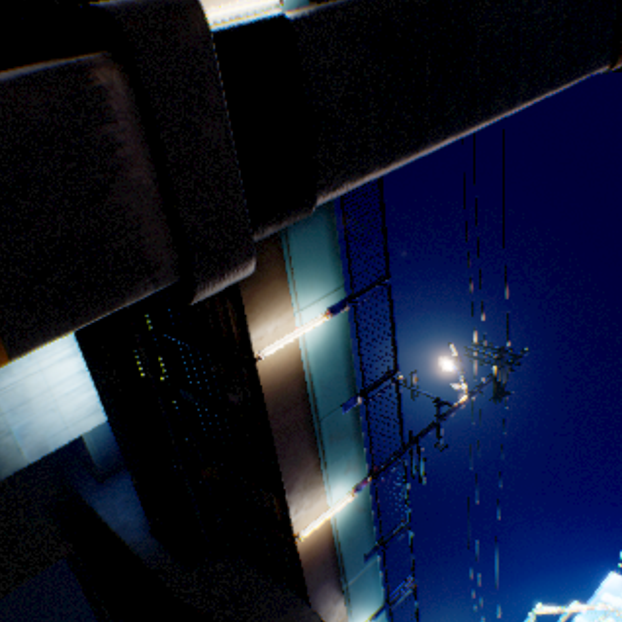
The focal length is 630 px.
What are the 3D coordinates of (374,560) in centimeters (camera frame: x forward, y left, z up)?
(1699, -170, -704)

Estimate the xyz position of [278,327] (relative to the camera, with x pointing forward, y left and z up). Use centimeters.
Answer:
(1228, 70, -41)

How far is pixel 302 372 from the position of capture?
13078 millimetres

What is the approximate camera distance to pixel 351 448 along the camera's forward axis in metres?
14.9

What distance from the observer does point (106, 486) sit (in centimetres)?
2043

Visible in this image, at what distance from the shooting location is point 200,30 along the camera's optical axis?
8745 millimetres

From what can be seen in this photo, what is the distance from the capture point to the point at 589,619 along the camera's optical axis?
21.3 metres

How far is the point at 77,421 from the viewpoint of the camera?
1939 cm

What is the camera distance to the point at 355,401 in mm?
14481

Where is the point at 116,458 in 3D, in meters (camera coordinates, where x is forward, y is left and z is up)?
(20.81, 6.81, -5.22)

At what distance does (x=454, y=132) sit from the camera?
44.2 feet

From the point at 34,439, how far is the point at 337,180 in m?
13.1

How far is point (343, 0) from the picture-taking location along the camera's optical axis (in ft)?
35.6
